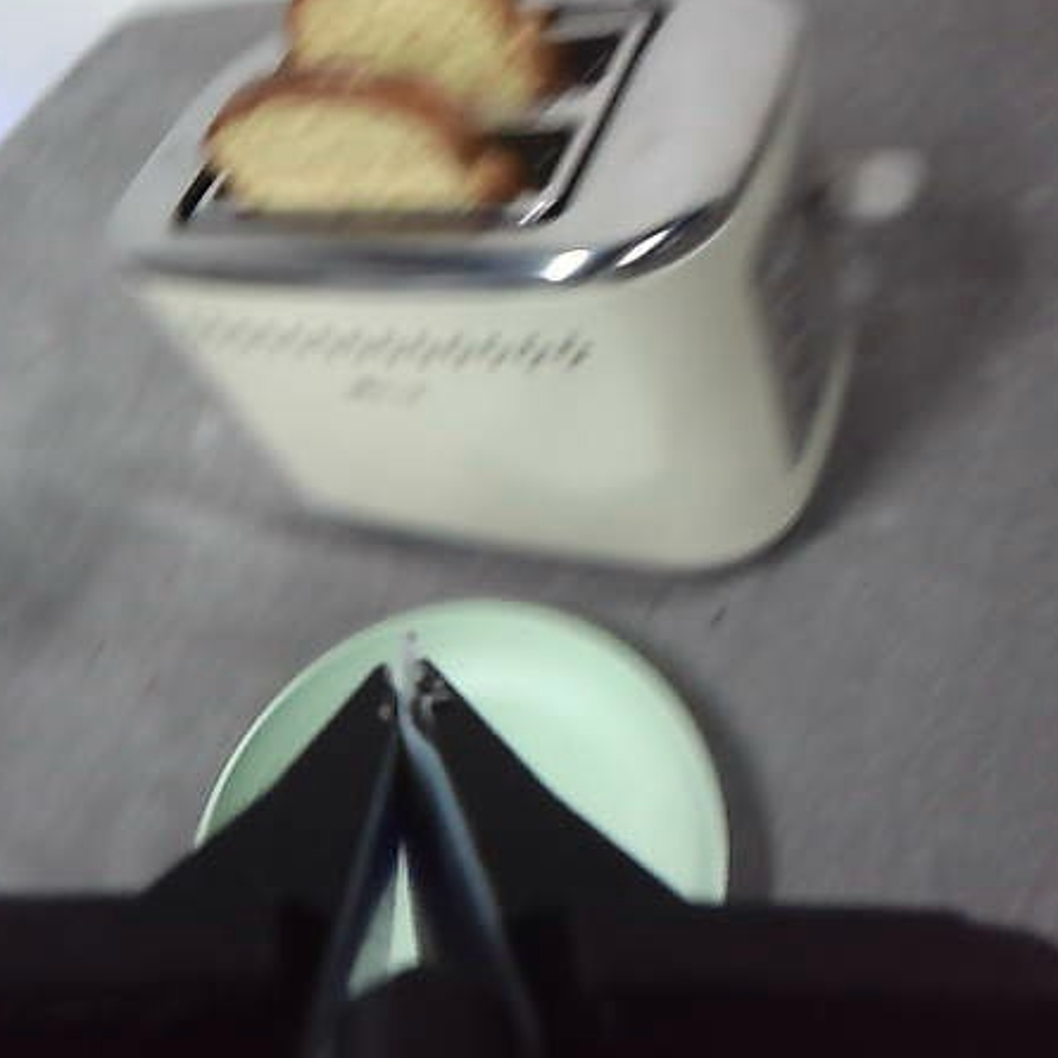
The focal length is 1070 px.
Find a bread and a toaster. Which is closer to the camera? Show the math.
Bread: at (426, 10), depth ≈ 37.3 cm
Toaster: at (595, 367), depth ≈ 33.5 cm
Depths: 33.5 < 37.3
Answer: toaster
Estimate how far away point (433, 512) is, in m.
0.47
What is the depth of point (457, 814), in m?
0.09
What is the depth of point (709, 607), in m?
0.43
